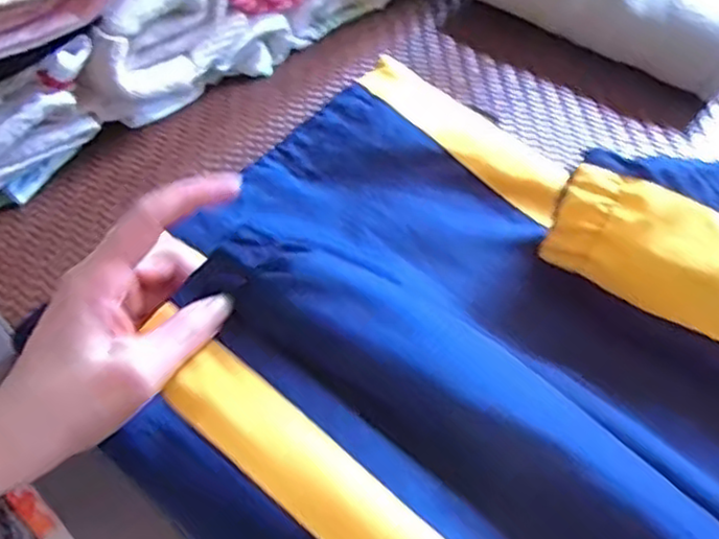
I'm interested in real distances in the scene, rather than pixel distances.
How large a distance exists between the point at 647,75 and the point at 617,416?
323 millimetres

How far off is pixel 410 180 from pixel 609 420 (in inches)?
7.57

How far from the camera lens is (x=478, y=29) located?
63.2 centimetres

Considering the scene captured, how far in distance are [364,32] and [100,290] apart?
38.2 cm

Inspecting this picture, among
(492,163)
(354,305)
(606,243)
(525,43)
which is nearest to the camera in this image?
(354,305)

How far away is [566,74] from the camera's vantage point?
0.63 m

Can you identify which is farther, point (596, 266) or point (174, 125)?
point (174, 125)

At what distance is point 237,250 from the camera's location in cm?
35.1

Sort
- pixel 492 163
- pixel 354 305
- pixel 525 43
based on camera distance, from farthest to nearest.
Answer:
pixel 525 43 > pixel 492 163 > pixel 354 305

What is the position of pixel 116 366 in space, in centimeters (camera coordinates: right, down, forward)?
(-10.2, 4.1, 30.1)

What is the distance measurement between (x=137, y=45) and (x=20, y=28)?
85mm

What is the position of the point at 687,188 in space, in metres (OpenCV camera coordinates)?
(0.182, -0.046, 0.436)

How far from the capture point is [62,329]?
0.30m

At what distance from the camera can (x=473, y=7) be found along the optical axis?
0.64 metres

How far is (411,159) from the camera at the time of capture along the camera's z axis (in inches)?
19.84

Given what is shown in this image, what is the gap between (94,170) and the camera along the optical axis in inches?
18.96

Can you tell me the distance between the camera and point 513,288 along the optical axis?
0.47 meters

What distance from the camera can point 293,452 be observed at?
31.8 cm

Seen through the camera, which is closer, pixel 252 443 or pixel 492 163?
pixel 252 443

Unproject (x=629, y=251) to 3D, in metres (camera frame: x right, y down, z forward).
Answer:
(0.147, -0.011, 0.426)

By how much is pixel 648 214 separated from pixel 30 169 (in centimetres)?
37.1

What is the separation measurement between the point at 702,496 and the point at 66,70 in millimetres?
429

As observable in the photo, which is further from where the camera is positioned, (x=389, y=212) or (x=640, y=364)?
(x=389, y=212)
